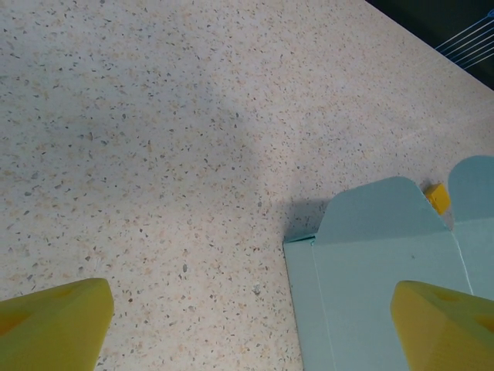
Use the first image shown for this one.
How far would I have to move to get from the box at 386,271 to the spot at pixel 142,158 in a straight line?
Around 18.1 centimetres.

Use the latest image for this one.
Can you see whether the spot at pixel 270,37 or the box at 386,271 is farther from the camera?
Looks like the spot at pixel 270,37.

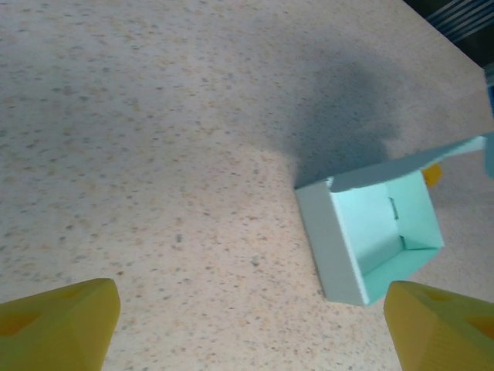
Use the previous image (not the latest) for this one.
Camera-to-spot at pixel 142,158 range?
Looks like 22.1 centimetres.

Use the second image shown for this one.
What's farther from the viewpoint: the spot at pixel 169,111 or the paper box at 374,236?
The paper box at 374,236 is deeper.

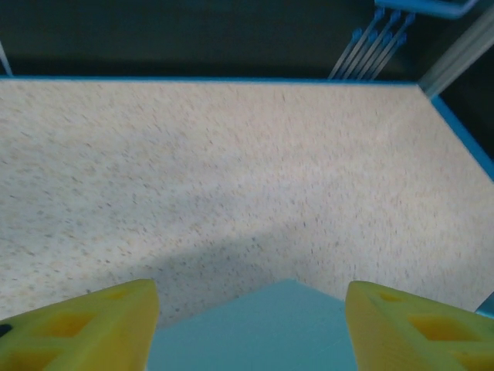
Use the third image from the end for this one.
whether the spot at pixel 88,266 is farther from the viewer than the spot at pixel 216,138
no

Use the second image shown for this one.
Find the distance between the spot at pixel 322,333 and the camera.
Its depth is about 25.3 centimetres.

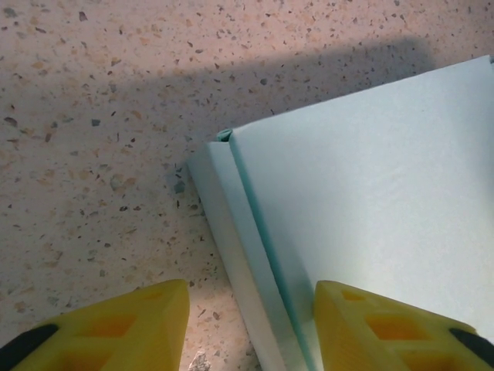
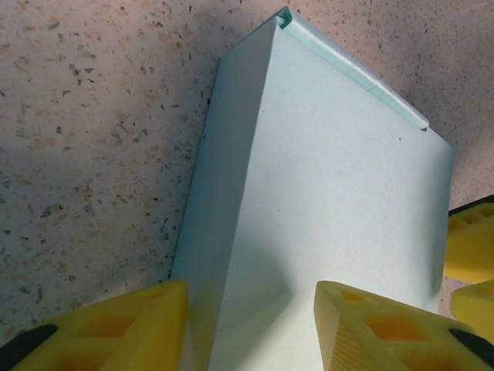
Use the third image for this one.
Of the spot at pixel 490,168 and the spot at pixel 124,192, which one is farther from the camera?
Looks like the spot at pixel 490,168.

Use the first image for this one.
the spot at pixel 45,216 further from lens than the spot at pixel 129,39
no

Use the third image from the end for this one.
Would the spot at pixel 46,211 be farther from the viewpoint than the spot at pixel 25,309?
yes

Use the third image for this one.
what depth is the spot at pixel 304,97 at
The spot at pixel 304,97 sits about 50.8 centimetres away.

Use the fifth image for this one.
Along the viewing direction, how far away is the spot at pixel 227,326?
I'd say 8.5 centimetres.

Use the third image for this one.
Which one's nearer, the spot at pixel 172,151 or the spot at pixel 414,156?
I'd say the spot at pixel 172,151.

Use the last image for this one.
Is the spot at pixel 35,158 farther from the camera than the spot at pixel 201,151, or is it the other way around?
The spot at pixel 201,151 is further away.

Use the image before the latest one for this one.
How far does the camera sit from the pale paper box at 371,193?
Maybe 10.8 centimetres.

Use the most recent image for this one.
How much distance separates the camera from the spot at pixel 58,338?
5.9 centimetres.

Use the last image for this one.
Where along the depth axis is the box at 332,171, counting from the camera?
11.1 centimetres or so.

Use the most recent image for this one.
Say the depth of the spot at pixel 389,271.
Depth: 13.0 centimetres.

